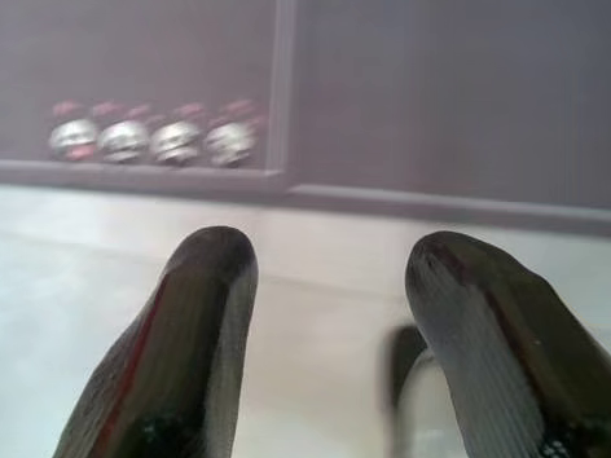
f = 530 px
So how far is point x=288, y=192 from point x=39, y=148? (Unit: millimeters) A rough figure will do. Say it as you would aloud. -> three hundred forty-five millimetres
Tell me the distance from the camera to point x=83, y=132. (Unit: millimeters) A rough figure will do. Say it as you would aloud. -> six hundred seventy-eight millimetres
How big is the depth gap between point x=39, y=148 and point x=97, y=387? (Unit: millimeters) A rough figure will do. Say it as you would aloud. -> six hundred thirty-nine millimetres
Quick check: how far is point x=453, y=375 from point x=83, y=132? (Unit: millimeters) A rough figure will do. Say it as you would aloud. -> six hundred eighty-five millimetres
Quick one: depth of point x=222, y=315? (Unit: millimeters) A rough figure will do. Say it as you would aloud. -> sixty-eight millimetres
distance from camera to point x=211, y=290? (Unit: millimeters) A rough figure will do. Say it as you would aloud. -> seventy-one millimetres
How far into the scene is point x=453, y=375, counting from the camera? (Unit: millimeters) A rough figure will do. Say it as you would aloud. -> eighty-six millimetres
